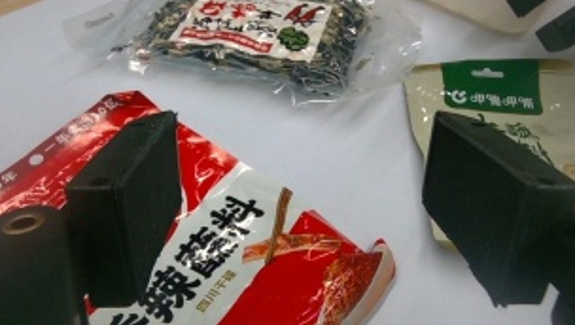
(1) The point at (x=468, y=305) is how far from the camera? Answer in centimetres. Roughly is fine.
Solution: 22cm
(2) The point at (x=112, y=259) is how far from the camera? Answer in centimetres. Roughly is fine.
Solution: 8cm
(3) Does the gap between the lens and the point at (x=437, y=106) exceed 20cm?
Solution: yes
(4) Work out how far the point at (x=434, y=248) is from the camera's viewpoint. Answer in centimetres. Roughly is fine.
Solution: 24cm
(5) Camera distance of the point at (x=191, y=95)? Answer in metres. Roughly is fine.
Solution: 0.31m
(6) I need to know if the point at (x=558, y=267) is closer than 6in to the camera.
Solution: yes
